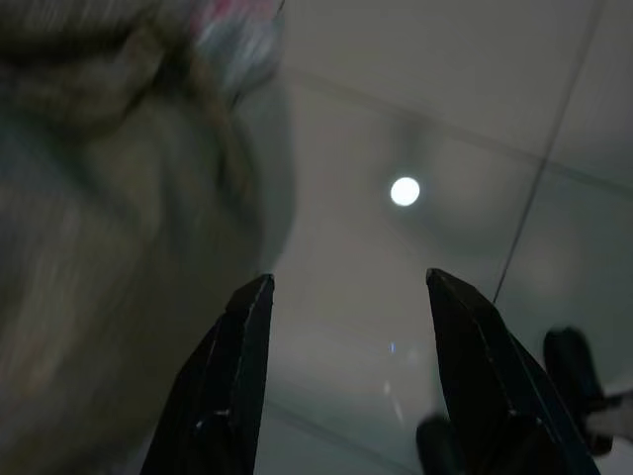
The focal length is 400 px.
1. How far do you reckon the surface at x=286, y=86 is from the surface at x=199, y=423 (inches)?
31.2 inches
2. camera to the surface at x=199, y=423 distance pls
Give it in inches.
2.6 inches
3. Tell me the distance between the camera and the surface at x=545, y=422. Give it in inches.
2.6 inches
